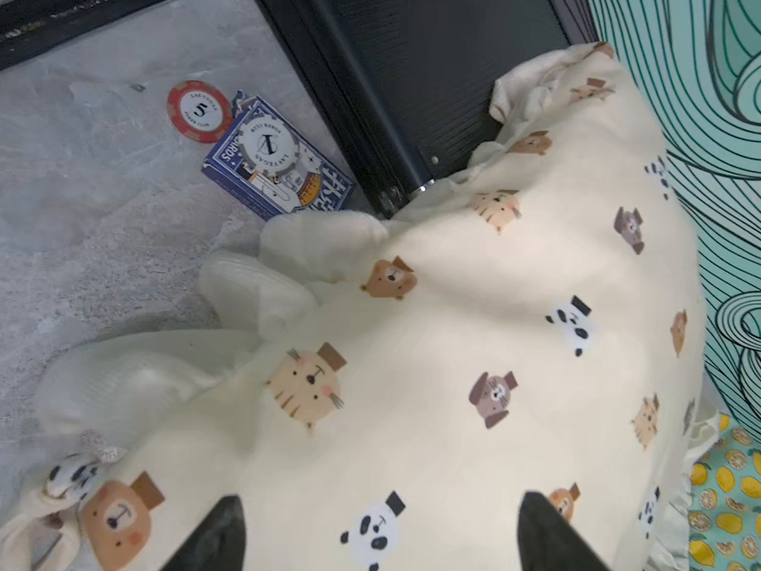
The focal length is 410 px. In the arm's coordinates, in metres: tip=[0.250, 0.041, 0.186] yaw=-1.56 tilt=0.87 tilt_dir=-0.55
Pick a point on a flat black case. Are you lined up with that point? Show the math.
Flat black case: at (437, 32)
Where the gripper would land, going straight down: (285, 457)
Offset right in the picture: about 0.124 m
Offset up in the picture: about 0.273 m
Picture right, in the arm's axes = (cos(yaw), sin(yaw)) = (cos(-1.56), sin(-1.56)) = (0.011, -1.000)
Picture up, in the arm's axes = (-sin(yaw), cos(yaw)) = (1.000, 0.011)
Move = offset right * picture right + offset up * picture up = 0.124 * (0.011, -1.000) + 0.273 * (1.000, 0.011) = (0.274, -0.121) m
New position = tip + move = (0.250, 0.041) + (0.274, -0.121) = (0.524, -0.080) m
Distance to move = sqrt(0.274^2 + (-0.121)^2) = 0.300 m
Lined up (within 0.02 m)? 0.300 >= 0.02, so no
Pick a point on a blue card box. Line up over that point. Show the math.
Blue card box: at (293, 191)
Where the gripper would land, going straight down: (285, 457)
Offset right in the picture: about 0.029 m
Offset up in the picture: about 0.143 m
Picture right, in the arm's axes = (cos(yaw), sin(yaw)) = (cos(-1.56), sin(-1.56)) = (0.011, -1.000)
Picture up, in the arm's axes = (-sin(yaw), cos(yaw)) = (1.000, 0.011)
Move = offset right * picture right + offset up * picture up = 0.029 * (0.011, -1.000) + 0.143 * (1.000, 0.011) = (0.143, -0.027) m
New position = tip + move = (0.250, 0.041) + (0.143, -0.027) = (0.393, 0.014) m
Distance to move = sqrt(0.143^2 + (-0.027)^2) = 0.146 m
Lined up before moving (within 0.02 m)? 0.146 >= 0.02, so no
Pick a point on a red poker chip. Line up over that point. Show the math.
Red poker chip: at (199, 110)
Where the gripper would land, going straight down: (285, 457)
Offset right in the picture: about -0.031 m
Offset up in the picture: about 0.188 m
Picture right, in the arm's axes = (cos(yaw), sin(yaw)) = (cos(-1.56), sin(-1.56)) = (0.011, -1.000)
Picture up, in the arm's axes = (-sin(yaw), cos(yaw)) = (1.000, 0.011)
Move = offset right * picture right + offset up * picture up = -0.031 * (0.011, -1.000) + 0.188 * (1.000, 0.011) = (0.188, 0.033) m
New position = tip + move = (0.250, 0.041) + (0.188, 0.033) = (0.438, 0.074) m
Distance to move = sqrt(0.188^2 + 0.033^2) = 0.191 m
Lined up before moving (within 0.02 m)? 0.191 >= 0.02, so no
